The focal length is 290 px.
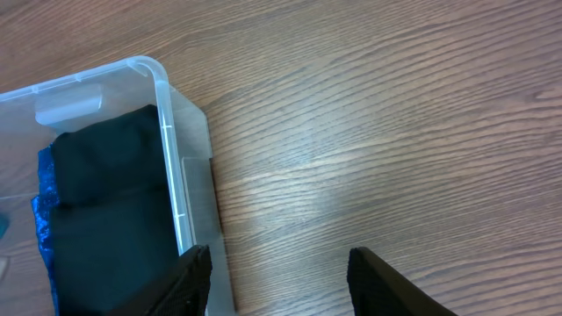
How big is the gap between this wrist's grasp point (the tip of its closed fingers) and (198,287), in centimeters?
2.6

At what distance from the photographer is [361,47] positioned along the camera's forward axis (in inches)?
14.46

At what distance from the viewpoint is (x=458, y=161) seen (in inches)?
13.34

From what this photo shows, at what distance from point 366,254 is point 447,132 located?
1.053 ft

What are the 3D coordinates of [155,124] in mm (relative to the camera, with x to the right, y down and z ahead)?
(-151, -40, 350)

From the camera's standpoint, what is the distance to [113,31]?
43.2 centimetres

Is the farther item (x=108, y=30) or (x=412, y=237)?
(x=108, y=30)

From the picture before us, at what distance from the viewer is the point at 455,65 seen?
13.64 inches

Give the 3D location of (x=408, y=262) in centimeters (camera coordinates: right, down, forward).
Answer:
(15.7, 12.7, 34.1)

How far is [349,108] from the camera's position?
365 millimetres

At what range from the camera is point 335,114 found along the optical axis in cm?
36.7

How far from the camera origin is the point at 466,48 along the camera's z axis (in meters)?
0.346

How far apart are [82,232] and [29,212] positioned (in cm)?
17.7

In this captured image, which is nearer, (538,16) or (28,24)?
(538,16)

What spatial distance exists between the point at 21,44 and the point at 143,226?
1.288 feet

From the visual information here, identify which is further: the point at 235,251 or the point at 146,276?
the point at 235,251

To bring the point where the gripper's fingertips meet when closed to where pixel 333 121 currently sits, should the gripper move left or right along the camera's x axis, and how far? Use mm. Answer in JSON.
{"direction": "right", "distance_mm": 71}

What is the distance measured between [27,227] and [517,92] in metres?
0.701

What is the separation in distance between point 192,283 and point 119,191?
304 millimetres

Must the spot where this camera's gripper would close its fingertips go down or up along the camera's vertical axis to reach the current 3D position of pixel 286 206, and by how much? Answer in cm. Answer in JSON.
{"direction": "down", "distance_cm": 3.0}

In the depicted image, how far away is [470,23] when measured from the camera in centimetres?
34.7

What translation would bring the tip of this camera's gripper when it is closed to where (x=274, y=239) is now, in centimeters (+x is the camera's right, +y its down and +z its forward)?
(-0.5, 7.2, 27.5)

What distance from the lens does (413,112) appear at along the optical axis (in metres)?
0.351

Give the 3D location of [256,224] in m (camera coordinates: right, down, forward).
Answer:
(-0.028, 0.089, 0.375)

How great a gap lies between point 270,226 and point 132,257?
0.550 feet
